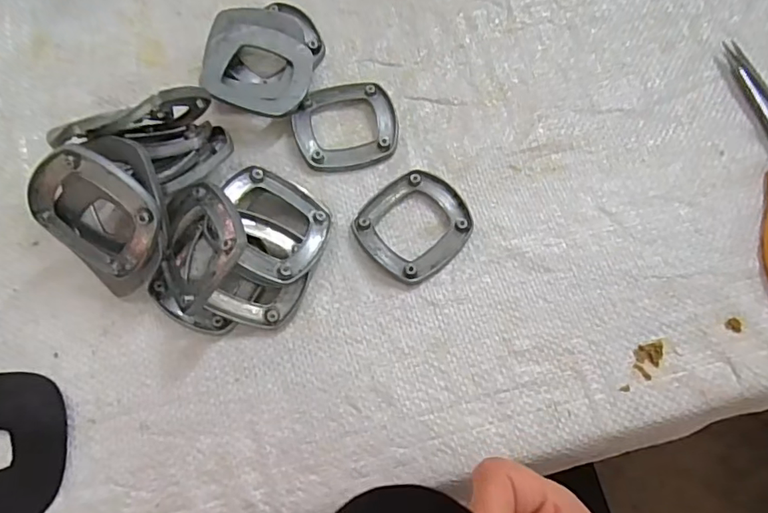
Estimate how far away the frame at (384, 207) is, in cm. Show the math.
Edges: (376, 262), (452, 187)
Physical size: about 6.1 cm
Size in pixels = sqrt((452 - 376)^2 + (262 - 187)^2) = 107 px
Focal length: about 520 px
Distance from the camera = focal length * physical size / size in pixels = 520 * 6.1 / 107 = 29.6 cm
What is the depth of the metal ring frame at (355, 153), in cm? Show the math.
Edges: (291, 127), (398, 127)
Physical size: about 6.5 cm
Size in pixels = 398 - 291 = 107 px
Distance from the camera = focal length * physical size / size in pixels = 520 * 6.5 / 107 = 31.6 cm
